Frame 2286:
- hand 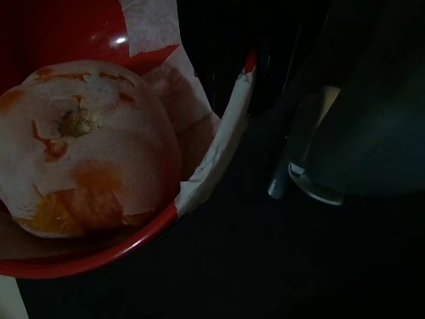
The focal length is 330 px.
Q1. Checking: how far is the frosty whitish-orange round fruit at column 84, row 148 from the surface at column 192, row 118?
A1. 0.054m

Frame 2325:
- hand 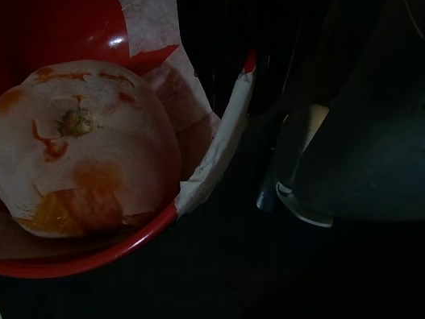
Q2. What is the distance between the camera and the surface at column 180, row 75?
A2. 0.136m

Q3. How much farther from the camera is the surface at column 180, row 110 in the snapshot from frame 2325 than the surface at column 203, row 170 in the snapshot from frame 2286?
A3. 0.059m

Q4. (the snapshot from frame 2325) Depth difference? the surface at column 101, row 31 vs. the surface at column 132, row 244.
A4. 0.085m

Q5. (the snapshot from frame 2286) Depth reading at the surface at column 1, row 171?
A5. 0.119m

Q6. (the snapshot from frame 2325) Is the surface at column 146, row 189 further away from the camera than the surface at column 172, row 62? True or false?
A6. false

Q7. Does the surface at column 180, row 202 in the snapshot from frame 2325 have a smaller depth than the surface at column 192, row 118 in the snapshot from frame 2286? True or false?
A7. true

